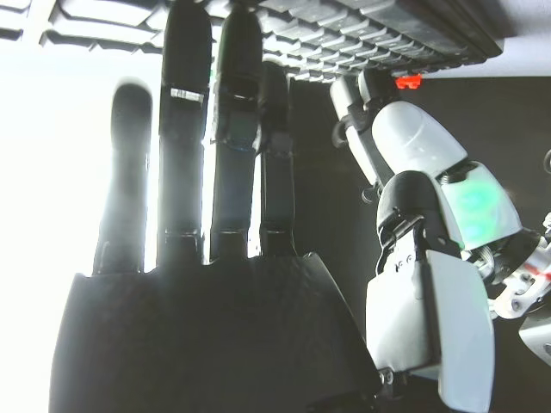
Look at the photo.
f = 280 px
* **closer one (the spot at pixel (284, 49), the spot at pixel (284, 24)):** The spot at pixel (284, 24).
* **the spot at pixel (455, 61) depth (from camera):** 20.7 cm.
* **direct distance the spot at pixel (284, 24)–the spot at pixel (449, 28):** 9.6 cm.
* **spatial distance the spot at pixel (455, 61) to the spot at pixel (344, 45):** 11.9 cm.
